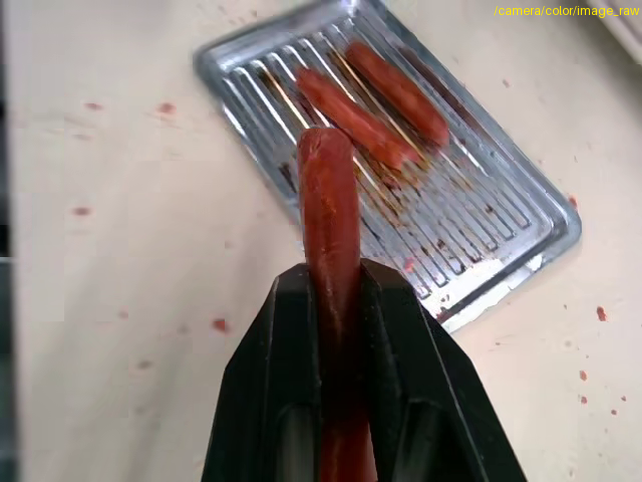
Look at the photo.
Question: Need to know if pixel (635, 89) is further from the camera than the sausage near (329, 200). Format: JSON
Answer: {"estimate": true}

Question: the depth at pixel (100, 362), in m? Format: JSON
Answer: {"estimate_m": 0.214}

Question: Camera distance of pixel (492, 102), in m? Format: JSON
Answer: {"estimate_m": 0.268}

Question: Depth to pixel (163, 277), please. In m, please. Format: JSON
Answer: {"estimate_m": 0.231}

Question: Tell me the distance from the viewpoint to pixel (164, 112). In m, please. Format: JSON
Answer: {"estimate_m": 0.265}

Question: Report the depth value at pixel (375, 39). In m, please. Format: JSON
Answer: {"estimate_m": 0.269}

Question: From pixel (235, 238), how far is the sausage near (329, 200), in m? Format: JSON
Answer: {"estimate_m": 0.157}

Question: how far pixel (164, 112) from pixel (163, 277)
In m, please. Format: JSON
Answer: {"estimate_m": 0.113}

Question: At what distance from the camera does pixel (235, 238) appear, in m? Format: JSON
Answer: {"estimate_m": 0.239}

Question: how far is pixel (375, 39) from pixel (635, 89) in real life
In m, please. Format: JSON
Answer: {"estimate_m": 0.188}

